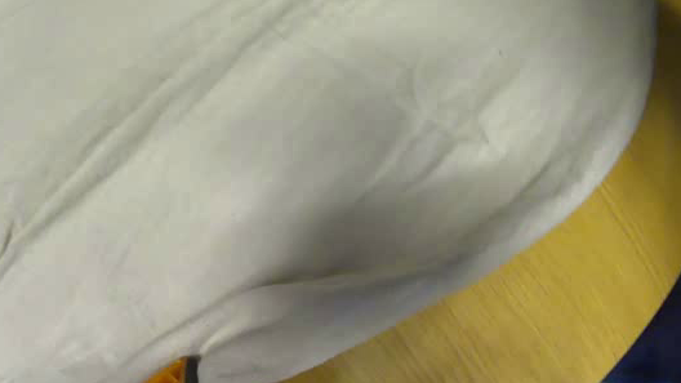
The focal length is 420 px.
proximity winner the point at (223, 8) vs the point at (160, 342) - the point at (160, 342)
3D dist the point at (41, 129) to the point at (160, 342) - 14.3 centimetres
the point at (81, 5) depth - 21.0 centimetres
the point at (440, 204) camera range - 18.6 centimetres
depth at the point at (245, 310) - 15.3 centimetres
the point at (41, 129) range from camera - 17.5 centimetres
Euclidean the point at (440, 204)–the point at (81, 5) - 25.8 centimetres
